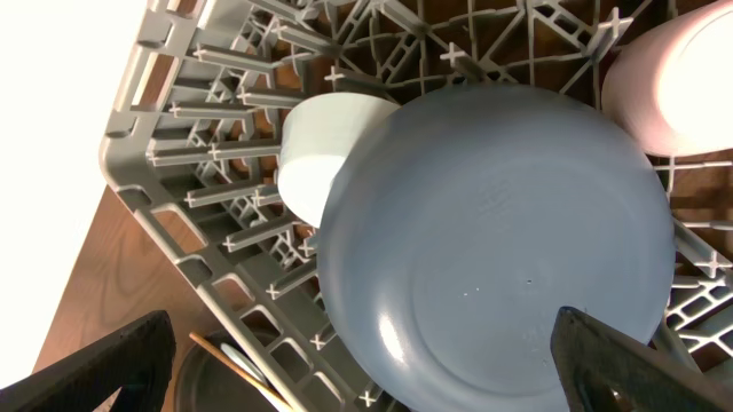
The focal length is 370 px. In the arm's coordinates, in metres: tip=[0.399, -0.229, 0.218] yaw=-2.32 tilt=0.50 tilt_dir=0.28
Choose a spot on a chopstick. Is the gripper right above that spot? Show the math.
Chopstick: pixel (202, 342)
Where the gripper would land: (442, 252)
Error right in the picture ≈ -0.324 m
Error up in the picture ≈ -0.202 m
Picture right, in the arm's axes = (cos(yaw), sin(yaw)) = (cos(-2.32), sin(-2.32)) = (-0.681, -0.732)
Picture up, in the arm's axes = (-sin(yaw), cos(yaw)) = (0.732, -0.681)
Move = error right · picture right + error up · picture up = -0.324 · (-0.681, -0.732) + (-0.202) · (0.732, -0.681) = (0.073, 0.375) m
New position = tip + move = (0.399, -0.229) + (0.073, 0.375) = (0.472, 0.146) m
Length of the move = √(0.073² + 0.375²) = 0.382 m
Lined up (within 0.02 m)? 0.382 ≥ 0.02, so no
